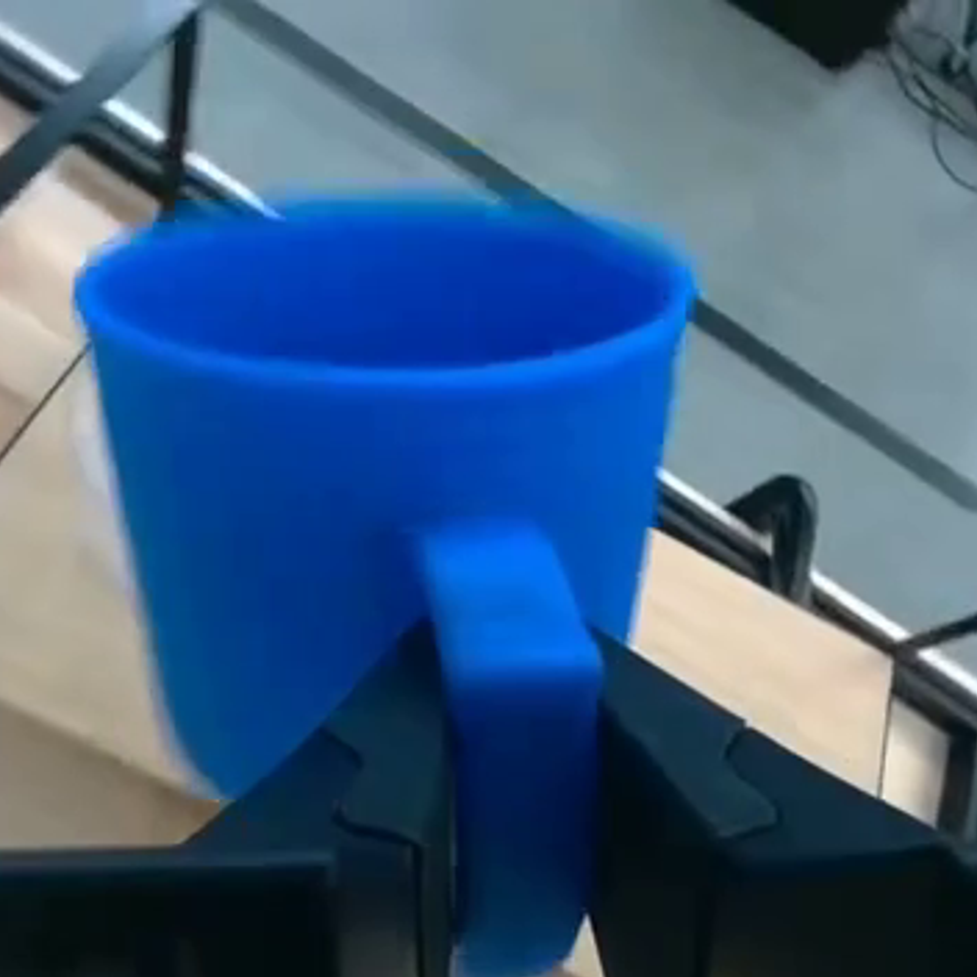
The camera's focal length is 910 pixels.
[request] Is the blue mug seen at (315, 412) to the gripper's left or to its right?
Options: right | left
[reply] left
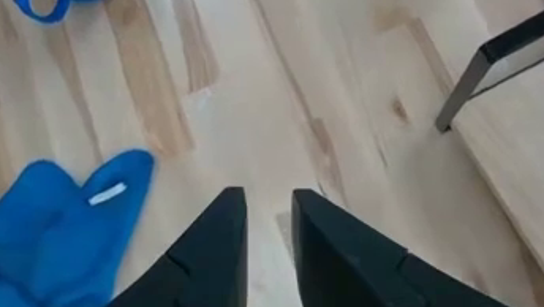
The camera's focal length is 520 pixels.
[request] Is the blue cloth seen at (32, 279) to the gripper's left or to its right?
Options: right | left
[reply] left
